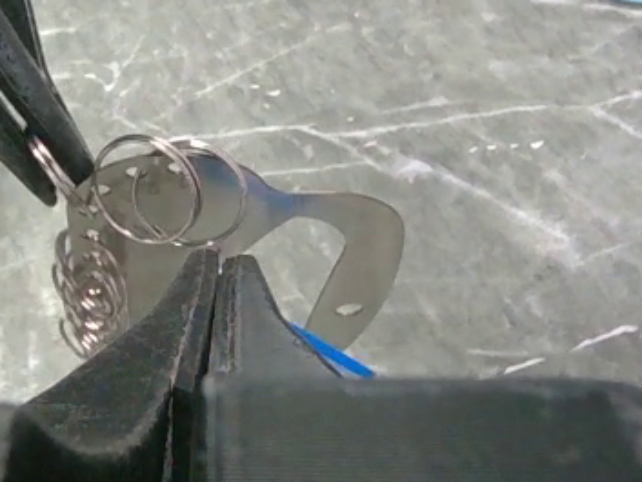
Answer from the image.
camera range to the spot at pixel (541, 228) ... 37.2 cm
spatial distance the spot at pixel (501, 290) to the spot at pixel (433, 104) ... 11.2 cm
additional distance the spot at pixel (501, 290) beyond the spot at pixel (8, 441) ... 32.7 cm
distance from camera to the spot at pixel (159, 404) ... 7.8 cm
measured depth of the spot at pixel (228, 361) ... 9.1 cm
the spot at pixel (270, 171) distance from lens ... 41.4 cm
